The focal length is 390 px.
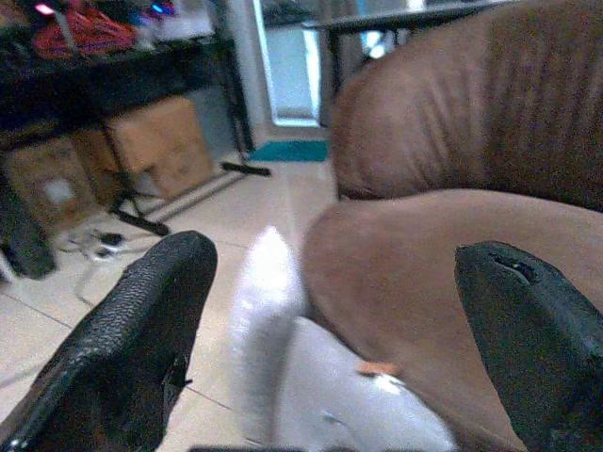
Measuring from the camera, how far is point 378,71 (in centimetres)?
80.2

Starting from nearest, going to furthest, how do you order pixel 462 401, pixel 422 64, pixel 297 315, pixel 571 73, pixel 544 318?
pixel 544 318
pixel 462 401
pixel 297 315
pixel 571 73
pixel 422 64

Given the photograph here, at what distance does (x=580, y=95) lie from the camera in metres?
0.671

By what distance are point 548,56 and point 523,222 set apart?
1.040ft

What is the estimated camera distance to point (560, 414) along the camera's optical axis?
0.064m

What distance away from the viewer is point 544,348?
0.067 m

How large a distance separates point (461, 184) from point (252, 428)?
653 mm

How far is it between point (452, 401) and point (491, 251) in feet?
1.339

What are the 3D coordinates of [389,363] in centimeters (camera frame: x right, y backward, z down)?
(10.2, -48.5, 17.2)

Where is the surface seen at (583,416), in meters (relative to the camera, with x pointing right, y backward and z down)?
(0.042, -0.059, 0.029)

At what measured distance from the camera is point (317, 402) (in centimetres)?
46.7

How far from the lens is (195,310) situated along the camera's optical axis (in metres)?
0.086

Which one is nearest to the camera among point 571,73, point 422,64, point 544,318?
point 544,318

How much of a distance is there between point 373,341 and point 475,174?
0.485 meters

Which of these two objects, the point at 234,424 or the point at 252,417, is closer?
the point at 252,417

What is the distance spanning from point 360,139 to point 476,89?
25.1 cm

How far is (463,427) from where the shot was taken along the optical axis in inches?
16.72

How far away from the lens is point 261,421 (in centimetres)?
70.3

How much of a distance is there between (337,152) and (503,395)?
76.0cm

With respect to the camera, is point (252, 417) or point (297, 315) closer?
point (297, 315)

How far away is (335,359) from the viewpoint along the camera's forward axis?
496 mm

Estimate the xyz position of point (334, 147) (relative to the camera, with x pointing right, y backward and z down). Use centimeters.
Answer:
(5.8, -82.2, -16.8)

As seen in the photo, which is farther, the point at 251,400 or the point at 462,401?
the point at 251,400
